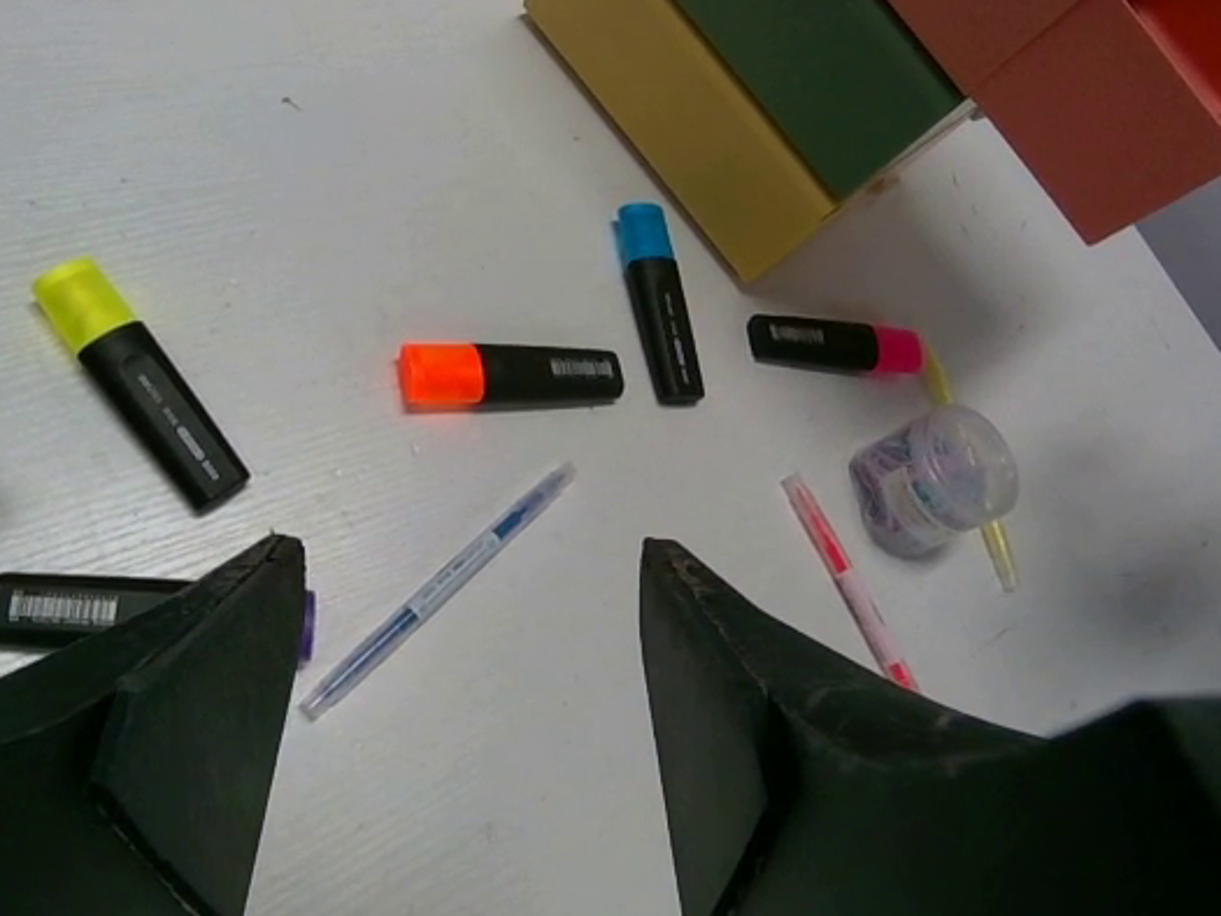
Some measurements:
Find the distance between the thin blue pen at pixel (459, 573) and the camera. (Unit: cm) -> Roughly 36.6cm from the viewpoint.
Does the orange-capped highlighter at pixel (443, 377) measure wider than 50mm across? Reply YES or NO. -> NO.
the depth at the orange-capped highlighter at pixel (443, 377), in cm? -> Its depth is about 38.3cm.
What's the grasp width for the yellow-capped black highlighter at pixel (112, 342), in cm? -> It's about 2.5cm across.
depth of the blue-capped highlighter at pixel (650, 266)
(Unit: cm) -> I'd say 45.1cm.
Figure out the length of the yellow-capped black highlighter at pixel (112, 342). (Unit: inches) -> around 4.2in
